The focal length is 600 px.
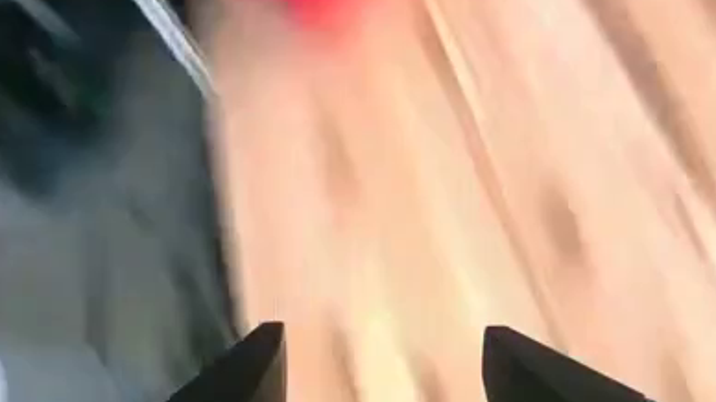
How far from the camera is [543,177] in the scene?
0.359m

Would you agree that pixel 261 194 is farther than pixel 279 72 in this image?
No

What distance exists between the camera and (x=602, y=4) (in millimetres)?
377

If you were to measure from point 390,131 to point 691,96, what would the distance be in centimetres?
19.7

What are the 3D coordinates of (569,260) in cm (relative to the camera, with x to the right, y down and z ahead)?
(11.7, 3.4, 33.1)

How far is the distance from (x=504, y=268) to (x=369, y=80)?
203mm

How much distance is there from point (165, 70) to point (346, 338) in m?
0.459

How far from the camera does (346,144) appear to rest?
0.472 m

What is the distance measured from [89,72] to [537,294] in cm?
68.1

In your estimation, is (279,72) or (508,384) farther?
(279,72)

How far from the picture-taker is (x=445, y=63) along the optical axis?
439 millimetres

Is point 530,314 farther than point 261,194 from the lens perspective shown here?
No

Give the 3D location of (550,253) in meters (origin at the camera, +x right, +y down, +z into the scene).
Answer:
(0.109, 0.030, 0.339)

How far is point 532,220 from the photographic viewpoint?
353mm

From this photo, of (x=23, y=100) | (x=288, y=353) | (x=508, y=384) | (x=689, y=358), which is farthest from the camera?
(x=23, y=100)

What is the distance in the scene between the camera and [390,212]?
1.379 feet

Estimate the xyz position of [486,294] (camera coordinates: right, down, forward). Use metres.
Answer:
(0.076, 0.056, 0.354)

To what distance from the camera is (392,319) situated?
38.8 cm

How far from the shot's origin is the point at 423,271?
0.386 meters

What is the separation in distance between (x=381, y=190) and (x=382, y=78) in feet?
0.318

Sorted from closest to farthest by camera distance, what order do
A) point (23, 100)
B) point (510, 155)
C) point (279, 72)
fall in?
point (510, 155)
point (279, 72)
point (23, 100)

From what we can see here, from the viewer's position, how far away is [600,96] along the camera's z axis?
0.355m

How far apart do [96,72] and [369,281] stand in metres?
0.558
